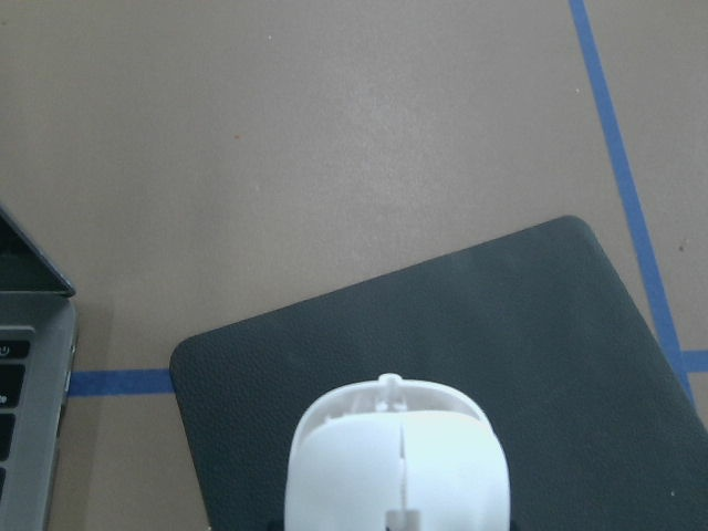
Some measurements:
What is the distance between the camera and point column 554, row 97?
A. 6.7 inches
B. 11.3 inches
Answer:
B
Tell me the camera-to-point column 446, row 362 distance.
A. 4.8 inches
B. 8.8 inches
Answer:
B
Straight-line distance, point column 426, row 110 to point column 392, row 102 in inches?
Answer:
0.7 inches
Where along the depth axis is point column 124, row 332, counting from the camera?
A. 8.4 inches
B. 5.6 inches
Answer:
A
